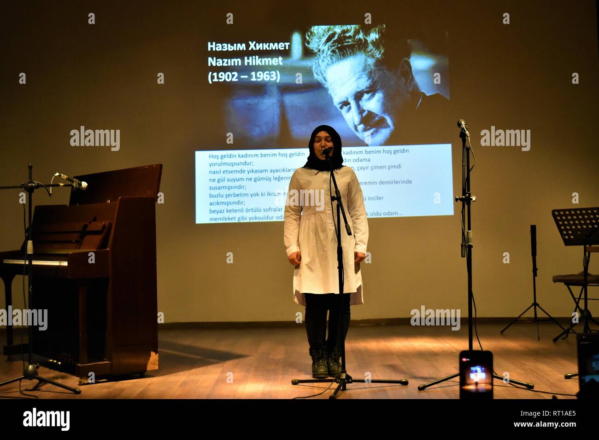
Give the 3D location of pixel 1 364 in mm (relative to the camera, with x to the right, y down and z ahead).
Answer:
(-2330, 1128, 4488)

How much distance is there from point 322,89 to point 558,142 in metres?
2.68

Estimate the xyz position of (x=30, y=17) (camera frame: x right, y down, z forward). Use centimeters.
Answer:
(-302, -227, 644)

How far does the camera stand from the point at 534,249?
5.88 meters

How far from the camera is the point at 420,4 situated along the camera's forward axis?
6.36 meters

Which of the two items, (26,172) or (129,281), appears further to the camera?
(26,172)

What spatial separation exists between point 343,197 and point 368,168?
2581 mm

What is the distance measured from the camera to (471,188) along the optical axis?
6320mm

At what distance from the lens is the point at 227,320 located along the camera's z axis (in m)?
6.36

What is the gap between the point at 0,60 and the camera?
21.2 feet

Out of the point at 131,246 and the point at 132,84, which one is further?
the point at 132,84

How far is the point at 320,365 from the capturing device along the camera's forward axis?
369 cm

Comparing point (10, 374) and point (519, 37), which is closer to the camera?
point (10, 374)

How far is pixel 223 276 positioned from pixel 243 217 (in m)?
0.70

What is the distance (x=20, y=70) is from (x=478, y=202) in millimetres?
5350

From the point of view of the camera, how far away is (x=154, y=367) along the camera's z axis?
4043 millimetres

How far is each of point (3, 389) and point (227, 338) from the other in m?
2.32

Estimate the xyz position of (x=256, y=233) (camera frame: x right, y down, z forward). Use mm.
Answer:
(-472, 151, 6367)

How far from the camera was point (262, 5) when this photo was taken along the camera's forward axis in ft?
21.0

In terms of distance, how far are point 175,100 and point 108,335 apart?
3341 mm

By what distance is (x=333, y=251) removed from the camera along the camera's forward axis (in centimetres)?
368
